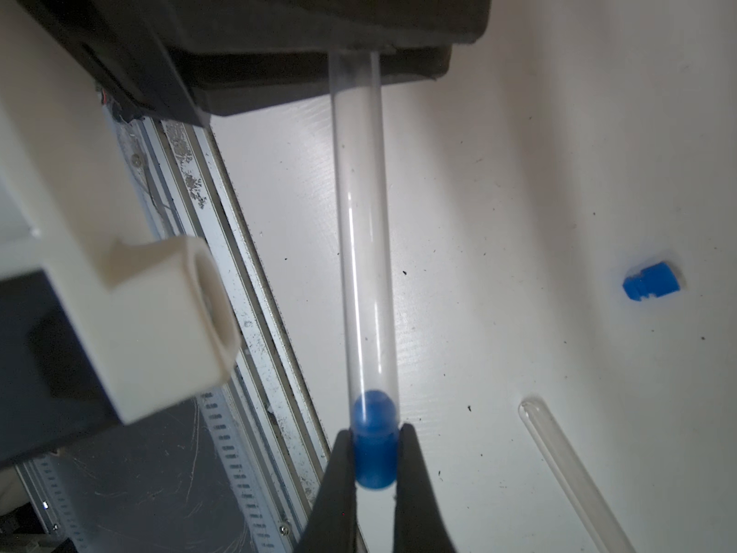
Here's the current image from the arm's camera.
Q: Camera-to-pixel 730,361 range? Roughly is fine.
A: 17 cm
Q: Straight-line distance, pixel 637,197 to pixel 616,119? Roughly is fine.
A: 4 cm
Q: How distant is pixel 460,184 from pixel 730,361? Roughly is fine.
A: 18 cm
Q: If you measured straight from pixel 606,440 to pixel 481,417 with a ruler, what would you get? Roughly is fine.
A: 8 cm
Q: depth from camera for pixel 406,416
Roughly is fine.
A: 24 cm
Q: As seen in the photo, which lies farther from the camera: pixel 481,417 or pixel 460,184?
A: pixel 481,417
